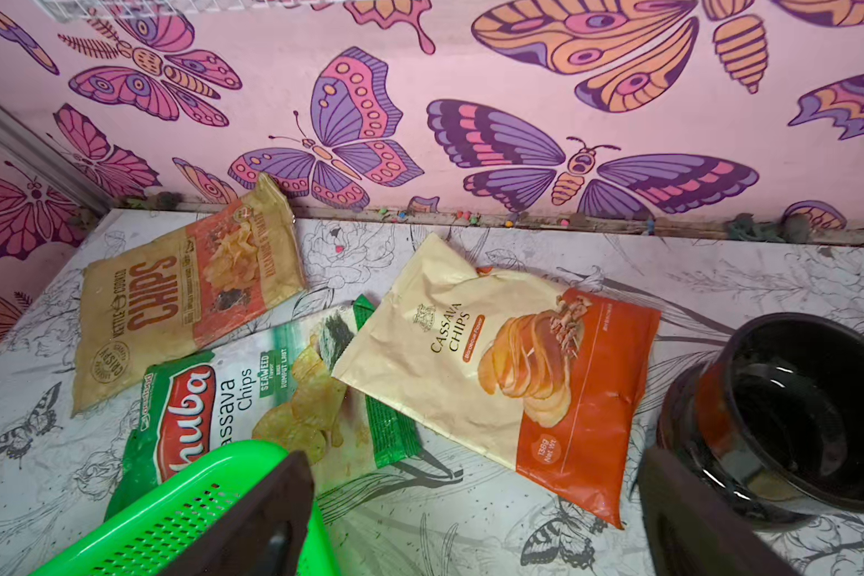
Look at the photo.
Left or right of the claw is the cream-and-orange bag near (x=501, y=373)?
Right
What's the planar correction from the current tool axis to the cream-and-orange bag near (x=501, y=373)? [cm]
2.3 cm to the right, 17.8 cm down
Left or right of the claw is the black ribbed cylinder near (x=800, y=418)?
Right
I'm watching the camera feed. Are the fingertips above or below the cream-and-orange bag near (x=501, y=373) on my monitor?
Below
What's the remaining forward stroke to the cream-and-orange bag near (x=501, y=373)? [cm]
About 23.2 cm
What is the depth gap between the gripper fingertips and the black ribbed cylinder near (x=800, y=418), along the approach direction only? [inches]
About 4.2 in
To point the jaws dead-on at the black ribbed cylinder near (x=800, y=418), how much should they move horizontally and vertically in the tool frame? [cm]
20.0 cm to the right, 9.8 cm down
